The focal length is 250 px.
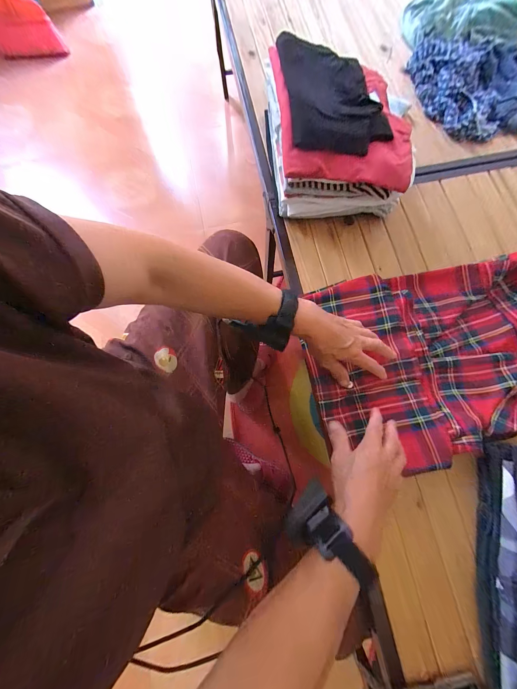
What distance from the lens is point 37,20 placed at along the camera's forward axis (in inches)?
44.29

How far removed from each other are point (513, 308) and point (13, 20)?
7.220 feet

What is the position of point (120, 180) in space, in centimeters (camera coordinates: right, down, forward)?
(-65.9, -78.4, 118.3)

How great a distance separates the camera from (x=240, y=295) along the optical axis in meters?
0.305

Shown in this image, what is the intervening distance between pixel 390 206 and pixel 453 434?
0.416 metres

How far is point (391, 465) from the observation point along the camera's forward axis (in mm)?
313

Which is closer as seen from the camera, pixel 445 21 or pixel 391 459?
pixel 391 459

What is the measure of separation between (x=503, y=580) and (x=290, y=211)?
641mm

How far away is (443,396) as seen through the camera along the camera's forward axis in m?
0.418

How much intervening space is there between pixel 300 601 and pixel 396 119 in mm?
690

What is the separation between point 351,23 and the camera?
77.4 centimetres

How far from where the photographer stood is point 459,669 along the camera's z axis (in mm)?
323

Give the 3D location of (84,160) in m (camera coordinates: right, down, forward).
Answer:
(-0.794, -0.839, 1.131)

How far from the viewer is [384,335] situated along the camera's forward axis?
43.8cm

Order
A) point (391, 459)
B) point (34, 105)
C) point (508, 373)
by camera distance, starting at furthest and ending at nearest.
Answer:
point (34, 105)
point (508, 373)
point (391, 459)

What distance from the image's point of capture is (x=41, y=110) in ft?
3.659

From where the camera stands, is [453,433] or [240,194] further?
[240,194]

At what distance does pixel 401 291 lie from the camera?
437 mm

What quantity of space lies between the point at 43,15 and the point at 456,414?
85.81 inches

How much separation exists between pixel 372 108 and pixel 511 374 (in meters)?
0.506

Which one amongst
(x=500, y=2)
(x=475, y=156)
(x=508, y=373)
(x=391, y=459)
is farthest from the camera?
(x=500, y=2)

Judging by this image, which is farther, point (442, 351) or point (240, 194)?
point (240, 194)

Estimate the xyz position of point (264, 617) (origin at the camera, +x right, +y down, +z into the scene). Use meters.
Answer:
(0.005, 0.240, 0.218)
